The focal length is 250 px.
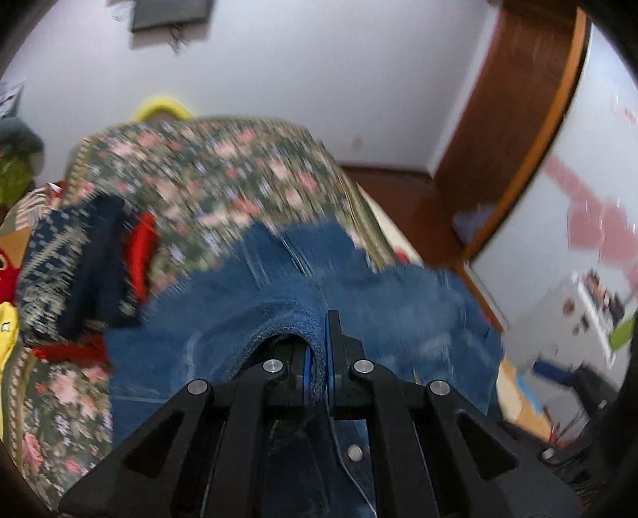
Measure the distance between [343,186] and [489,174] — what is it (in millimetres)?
1576

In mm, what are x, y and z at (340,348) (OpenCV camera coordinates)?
(9, 37, 96)

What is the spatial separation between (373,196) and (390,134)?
0.526 m

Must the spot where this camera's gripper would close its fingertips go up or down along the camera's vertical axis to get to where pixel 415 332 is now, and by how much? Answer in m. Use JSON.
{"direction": "down", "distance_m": 0.068}

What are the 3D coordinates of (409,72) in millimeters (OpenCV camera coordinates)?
(604, -1242, 1214)

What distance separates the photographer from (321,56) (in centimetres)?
100.7

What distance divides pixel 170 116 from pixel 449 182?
210.3 centimetres

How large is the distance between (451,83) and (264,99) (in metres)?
1.438

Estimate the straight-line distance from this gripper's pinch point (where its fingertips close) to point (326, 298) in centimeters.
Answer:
17.3

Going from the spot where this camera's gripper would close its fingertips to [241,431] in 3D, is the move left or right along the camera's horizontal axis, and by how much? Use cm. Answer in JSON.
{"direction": "left", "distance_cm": 2.1}

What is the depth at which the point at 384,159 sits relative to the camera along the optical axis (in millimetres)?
1799

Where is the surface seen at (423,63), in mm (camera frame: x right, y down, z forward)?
(713, -1332, 1169)

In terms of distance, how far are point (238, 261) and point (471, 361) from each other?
35.2 cm

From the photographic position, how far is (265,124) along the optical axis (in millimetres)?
599

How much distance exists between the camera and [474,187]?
63.13 inches

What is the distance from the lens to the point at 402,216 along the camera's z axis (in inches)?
61.11

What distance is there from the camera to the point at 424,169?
203.4cm

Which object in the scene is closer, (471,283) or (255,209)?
(255,209)

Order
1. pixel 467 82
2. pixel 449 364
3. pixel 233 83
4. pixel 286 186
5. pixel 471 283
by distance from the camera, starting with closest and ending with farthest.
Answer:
1. pixel 449 364
2. pixel 286 186
3. pixel 233 83
4. pixel 471 283
5. pixel 467 82

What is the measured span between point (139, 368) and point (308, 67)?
4.738ft

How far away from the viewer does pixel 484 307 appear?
1069mm

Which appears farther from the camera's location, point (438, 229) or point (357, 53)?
point (438, 229)

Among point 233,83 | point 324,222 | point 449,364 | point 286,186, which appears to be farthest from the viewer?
point 233,83

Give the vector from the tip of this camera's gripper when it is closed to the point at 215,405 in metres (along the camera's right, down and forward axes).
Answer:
(-0.035, 0.015, -0.064)

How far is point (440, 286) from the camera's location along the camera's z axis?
1.221ft

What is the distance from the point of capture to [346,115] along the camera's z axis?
4.523 feet

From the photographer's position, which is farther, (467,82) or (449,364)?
(467,82)
